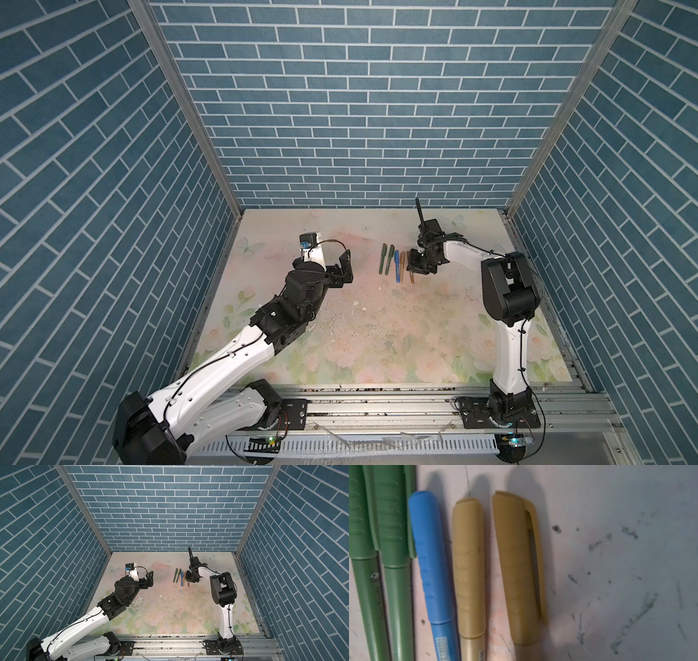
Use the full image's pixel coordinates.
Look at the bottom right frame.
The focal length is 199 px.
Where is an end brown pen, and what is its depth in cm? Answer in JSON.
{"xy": [521, 568], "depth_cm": 7.8}
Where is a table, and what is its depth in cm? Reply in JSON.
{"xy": [666, 507], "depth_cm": 6.7}
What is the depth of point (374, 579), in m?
0.121
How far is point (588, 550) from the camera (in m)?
0.078
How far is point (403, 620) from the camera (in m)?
0.117
